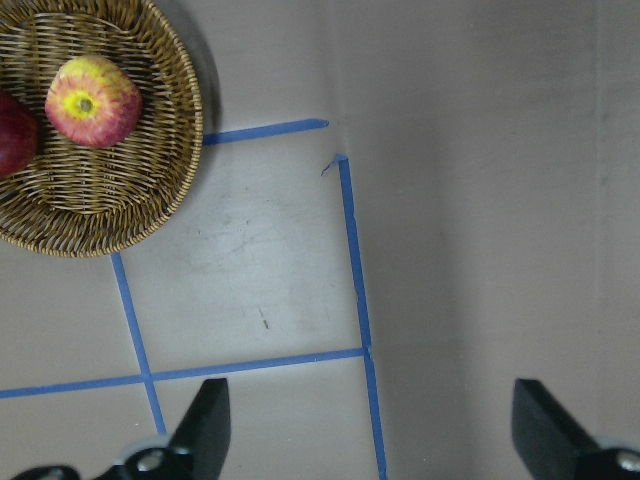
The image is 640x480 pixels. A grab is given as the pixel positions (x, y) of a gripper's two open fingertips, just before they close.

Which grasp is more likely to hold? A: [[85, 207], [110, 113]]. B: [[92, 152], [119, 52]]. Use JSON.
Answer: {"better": "B", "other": "finger_hits_object"}

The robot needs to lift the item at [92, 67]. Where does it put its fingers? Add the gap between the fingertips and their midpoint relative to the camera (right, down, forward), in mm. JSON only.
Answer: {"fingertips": [[101, 46], [105, 155]], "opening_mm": 90, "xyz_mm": [-193, -118, 399]}

